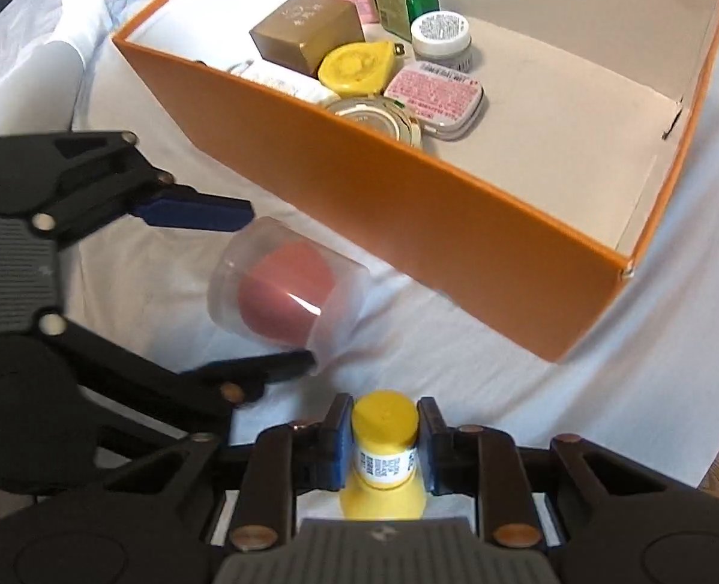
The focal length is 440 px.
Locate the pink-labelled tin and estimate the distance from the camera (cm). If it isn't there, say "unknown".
[436, 96], 25 centimeters
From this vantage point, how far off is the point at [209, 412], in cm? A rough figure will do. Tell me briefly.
Maybe 12 centimeters.
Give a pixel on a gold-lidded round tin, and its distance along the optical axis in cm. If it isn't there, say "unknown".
[373, 114], 25 centimeters
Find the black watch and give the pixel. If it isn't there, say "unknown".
unknown
